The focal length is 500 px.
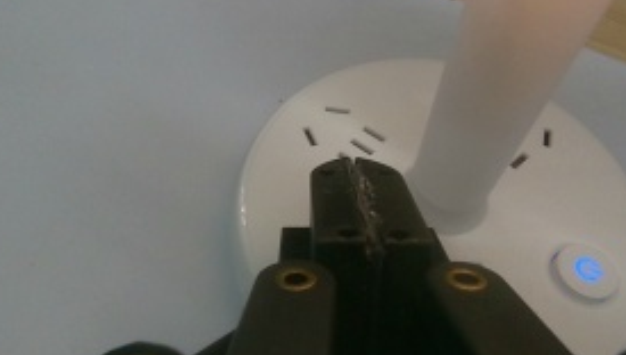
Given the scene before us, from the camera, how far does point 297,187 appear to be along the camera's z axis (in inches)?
5.49

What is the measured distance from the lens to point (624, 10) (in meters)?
0.28

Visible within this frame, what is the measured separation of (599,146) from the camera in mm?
153

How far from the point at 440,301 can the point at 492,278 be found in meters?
0.01

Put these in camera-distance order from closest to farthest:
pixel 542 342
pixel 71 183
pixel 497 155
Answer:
pixel 542 342 < pixel 497 155 < pixel 71 183

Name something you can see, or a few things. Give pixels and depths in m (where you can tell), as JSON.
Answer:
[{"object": "stem", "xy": [515, 48], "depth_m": 0.085}, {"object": "blue glowing ring", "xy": [586, 271]}]

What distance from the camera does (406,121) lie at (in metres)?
0.15

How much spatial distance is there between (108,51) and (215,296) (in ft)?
0.40

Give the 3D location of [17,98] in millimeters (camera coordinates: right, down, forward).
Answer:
(-116, -31, 190)

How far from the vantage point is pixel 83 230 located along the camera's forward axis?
0.526ft

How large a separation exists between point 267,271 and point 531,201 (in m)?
0.10

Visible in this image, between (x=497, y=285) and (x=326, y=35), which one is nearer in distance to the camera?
(x=497, y=285)

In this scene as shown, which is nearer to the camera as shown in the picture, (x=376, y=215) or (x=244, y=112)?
(x=376, y=215)

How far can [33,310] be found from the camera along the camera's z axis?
14.4 centimetres

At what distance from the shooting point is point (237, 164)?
0.585 ft

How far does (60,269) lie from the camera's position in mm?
152

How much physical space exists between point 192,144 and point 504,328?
0.14 metres

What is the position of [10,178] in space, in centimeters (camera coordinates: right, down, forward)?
(-10.6, 0.0, 17.0)
